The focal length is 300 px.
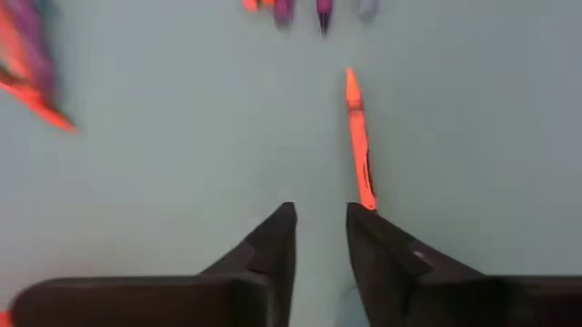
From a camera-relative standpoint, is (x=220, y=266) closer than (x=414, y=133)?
Yes

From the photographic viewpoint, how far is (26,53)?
0.593 ft

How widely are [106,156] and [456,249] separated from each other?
0.725ft

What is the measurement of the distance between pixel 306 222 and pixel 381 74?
95 mm

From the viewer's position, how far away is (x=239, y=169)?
7.02 inches

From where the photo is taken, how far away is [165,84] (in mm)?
180

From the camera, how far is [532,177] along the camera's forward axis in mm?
154

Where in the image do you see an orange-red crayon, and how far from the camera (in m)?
(358, 141), 0.165 m

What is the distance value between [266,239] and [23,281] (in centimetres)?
24.2

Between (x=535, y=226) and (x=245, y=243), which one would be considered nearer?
(x=245, y=243)

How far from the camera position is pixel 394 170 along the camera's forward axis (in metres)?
0.164

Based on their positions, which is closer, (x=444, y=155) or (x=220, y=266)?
(x=220, y=266)

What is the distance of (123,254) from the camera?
19.7cm

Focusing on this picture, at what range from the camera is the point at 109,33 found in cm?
18.1

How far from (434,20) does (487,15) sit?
0.026m

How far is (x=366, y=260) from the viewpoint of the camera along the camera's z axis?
0.084m

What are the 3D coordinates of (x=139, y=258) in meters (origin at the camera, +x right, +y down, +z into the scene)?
(-0.103, 0.062, 0.195)

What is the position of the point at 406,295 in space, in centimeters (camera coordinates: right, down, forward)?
(2.3, 2.7, 6.1)
